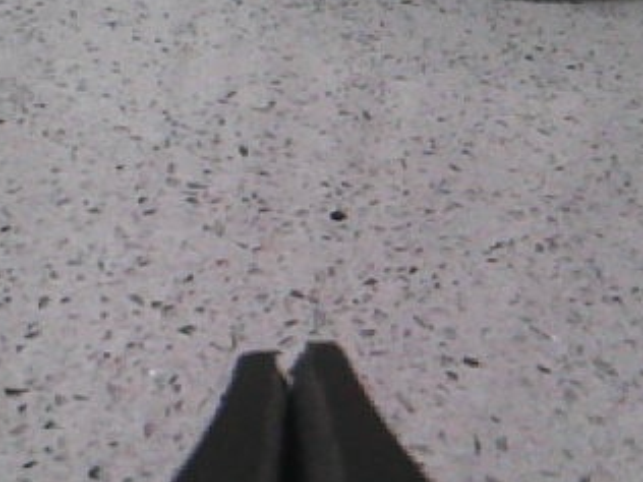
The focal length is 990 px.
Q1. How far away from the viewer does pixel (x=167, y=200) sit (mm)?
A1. 197mm.

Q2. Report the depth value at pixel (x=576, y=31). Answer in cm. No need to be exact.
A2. 27cm.

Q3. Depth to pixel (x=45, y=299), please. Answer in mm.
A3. 174mm.

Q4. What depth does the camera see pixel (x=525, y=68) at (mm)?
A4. 253mm.

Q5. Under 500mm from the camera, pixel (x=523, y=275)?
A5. Yep.

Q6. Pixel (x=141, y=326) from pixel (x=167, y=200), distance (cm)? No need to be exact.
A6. 3cm.

